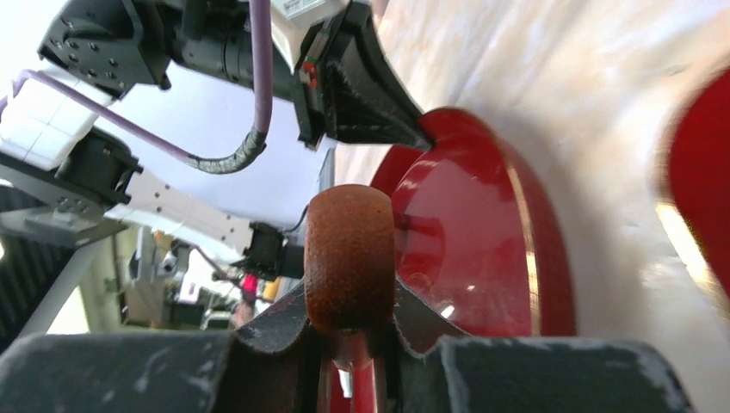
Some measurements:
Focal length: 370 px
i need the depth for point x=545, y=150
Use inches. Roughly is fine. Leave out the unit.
7
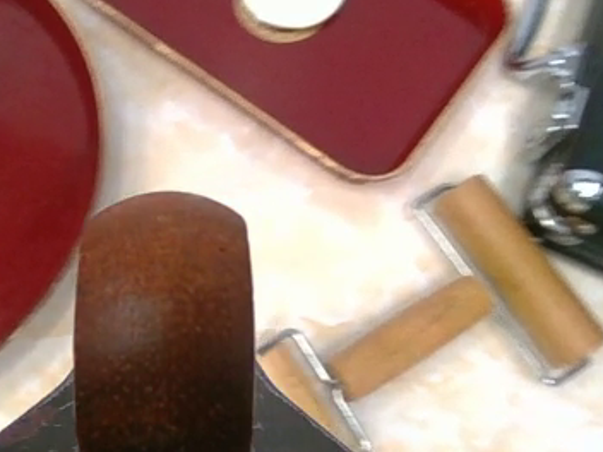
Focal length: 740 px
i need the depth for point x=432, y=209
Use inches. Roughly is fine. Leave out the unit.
16
